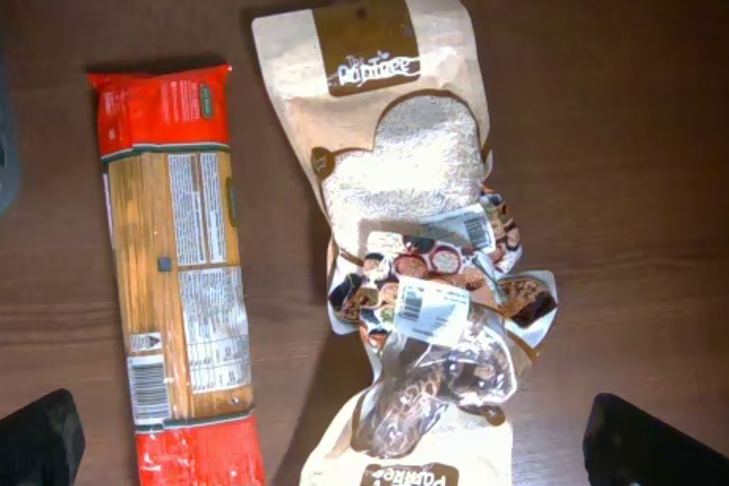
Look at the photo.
Suppose a toy car drives from the orange-topped packet located at (161, 112) straight to the photo's right side. Does it have to cross the middle of the photo?
Answer:
yes
Would swinging the camera left bring the orange-topped packet located at (161, 112) closer to the middle of the image?
Answer:
yes
